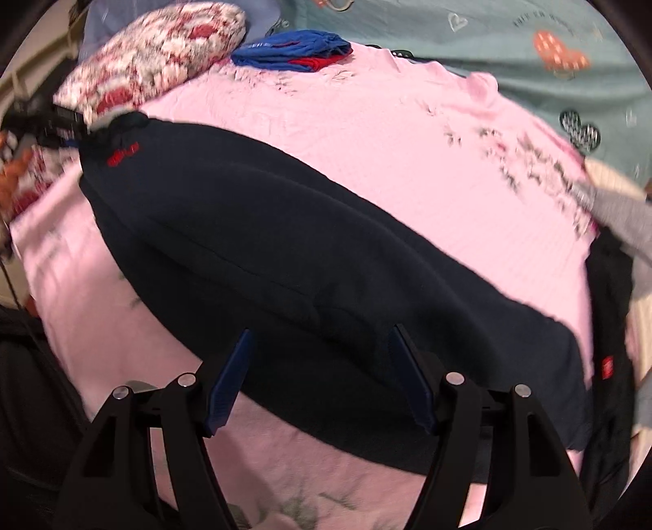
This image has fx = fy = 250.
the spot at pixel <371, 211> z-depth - 20.9 centimetres
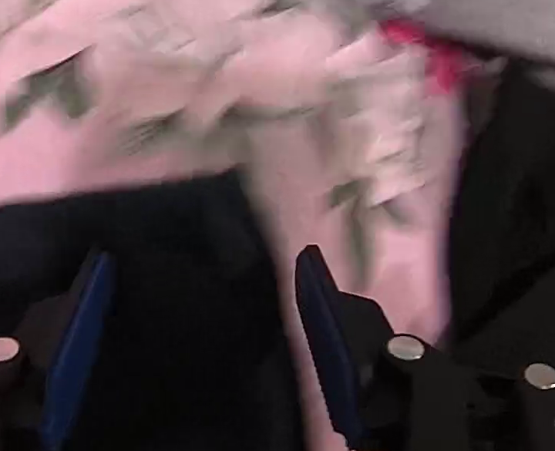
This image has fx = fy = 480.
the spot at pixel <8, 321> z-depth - 10.6 centimetres
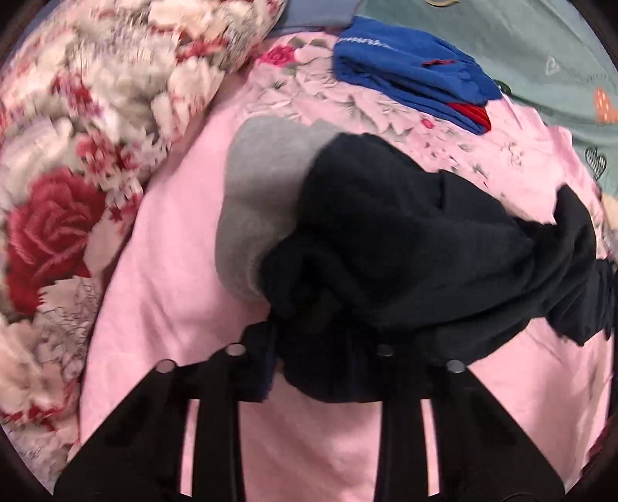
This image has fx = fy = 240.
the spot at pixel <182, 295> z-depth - 12.4 centimetres
